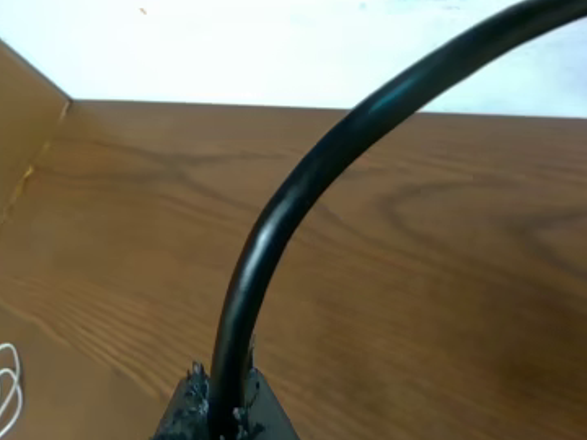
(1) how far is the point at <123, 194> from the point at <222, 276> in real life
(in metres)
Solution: 0.224
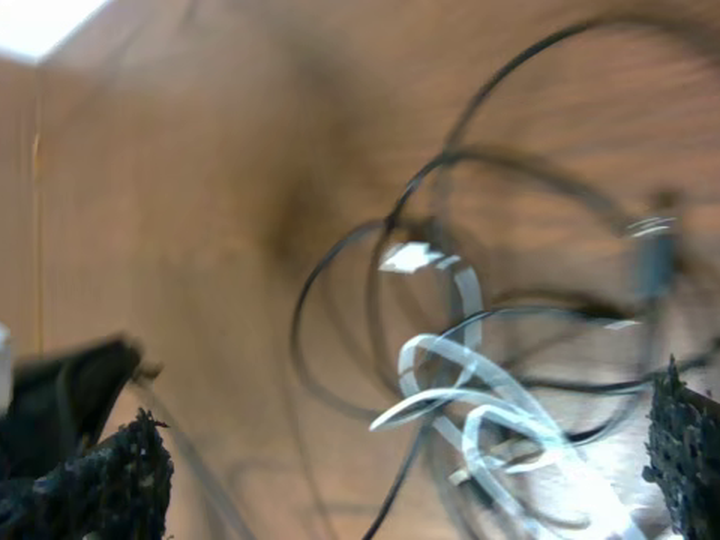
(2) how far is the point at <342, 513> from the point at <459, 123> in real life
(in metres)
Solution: 0.301
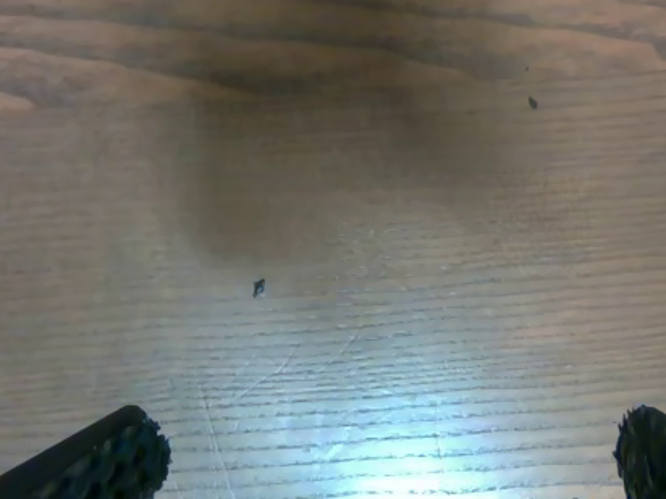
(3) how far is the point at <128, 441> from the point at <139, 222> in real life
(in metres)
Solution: 0.120
